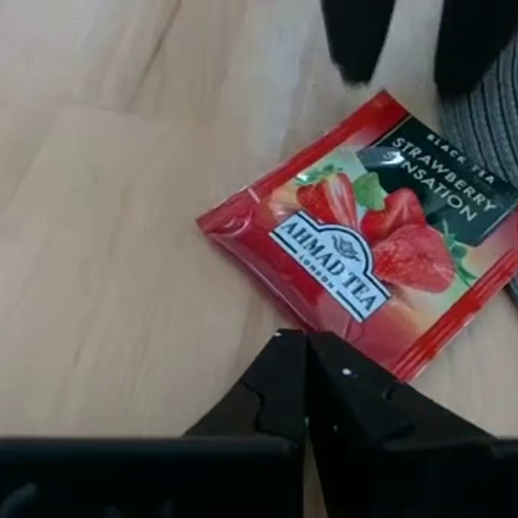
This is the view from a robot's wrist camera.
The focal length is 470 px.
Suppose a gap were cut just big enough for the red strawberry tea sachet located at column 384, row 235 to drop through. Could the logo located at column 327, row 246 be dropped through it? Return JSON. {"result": "yes"}
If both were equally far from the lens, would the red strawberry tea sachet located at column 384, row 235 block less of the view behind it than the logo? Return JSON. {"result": "no"}
